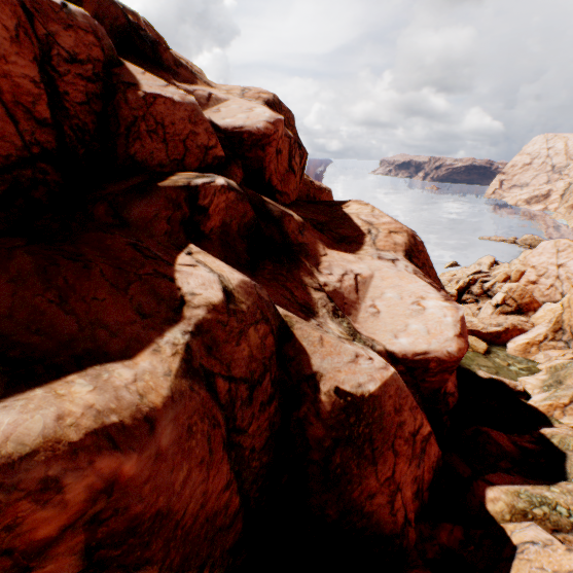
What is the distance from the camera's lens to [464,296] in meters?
44.8

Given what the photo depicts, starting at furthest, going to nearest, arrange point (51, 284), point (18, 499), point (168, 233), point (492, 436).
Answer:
point (492, 436), point (168, 233), point (51, 284), point (18, 499)

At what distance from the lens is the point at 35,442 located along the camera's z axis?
14.4 ft

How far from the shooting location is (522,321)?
1418 inches

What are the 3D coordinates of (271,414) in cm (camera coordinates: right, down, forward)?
(-49, 389, 1008)

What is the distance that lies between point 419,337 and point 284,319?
6.64 metres

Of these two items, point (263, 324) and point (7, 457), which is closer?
point (7, 457)

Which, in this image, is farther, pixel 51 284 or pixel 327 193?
pixel 327 193

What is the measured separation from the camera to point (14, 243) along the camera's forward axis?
9.11m

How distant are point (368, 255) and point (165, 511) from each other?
1597 centimetres

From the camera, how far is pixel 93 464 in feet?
15.1

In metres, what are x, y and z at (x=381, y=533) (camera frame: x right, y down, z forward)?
(3.07, 8.06, 10.92)

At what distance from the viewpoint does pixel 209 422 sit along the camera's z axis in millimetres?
7612

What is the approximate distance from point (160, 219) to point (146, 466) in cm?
945

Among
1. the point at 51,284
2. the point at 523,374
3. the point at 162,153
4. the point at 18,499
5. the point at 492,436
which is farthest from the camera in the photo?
the point at 523,374

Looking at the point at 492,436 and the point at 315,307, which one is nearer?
the point at 315,307

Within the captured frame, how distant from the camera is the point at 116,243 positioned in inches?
413

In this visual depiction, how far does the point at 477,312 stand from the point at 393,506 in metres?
35.6

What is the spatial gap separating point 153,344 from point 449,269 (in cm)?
6285

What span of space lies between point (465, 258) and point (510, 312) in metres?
32.6

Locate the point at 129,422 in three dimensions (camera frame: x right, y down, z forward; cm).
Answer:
(-264, 226, 544)

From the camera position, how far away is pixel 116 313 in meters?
7.97

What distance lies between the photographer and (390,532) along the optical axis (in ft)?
36.2
